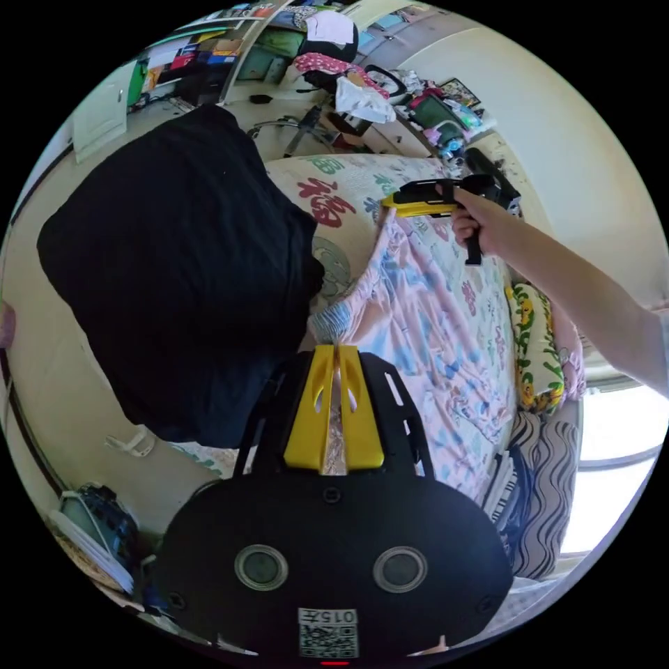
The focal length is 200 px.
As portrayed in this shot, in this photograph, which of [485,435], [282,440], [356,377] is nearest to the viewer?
[282,440]

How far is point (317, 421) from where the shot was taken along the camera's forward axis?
74 mm

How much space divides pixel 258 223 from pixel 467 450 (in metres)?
0.683

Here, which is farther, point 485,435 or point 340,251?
point 485,435

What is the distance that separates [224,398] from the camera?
0.434 ft

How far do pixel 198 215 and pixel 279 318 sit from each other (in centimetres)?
11.2

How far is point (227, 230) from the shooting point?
0.129 meters

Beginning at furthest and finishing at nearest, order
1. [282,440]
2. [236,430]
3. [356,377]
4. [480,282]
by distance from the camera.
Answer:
[480,282]
[236,430]
[356,377]
[282,440]

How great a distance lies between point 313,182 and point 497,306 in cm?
101.1

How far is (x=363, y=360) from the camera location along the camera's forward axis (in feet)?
0.350

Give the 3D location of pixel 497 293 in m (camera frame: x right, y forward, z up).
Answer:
(0.886, 0.841, 0.257)

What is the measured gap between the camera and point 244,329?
0.472ft

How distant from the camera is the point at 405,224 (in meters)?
0.391

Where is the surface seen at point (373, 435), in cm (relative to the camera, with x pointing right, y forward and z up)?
(1.4, 6.9, -3.6)

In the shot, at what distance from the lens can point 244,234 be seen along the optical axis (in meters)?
0.141

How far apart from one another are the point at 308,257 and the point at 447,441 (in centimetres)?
46.5

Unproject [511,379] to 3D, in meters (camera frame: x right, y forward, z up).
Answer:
(0.994, 0.836, -0.221)

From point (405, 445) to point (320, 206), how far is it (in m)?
0.353

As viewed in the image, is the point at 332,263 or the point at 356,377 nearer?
the point at 356,377

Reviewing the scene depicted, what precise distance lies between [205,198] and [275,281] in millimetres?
96

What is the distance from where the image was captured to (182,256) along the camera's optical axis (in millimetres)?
107

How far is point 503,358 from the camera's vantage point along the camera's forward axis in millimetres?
738

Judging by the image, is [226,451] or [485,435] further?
[485,435]
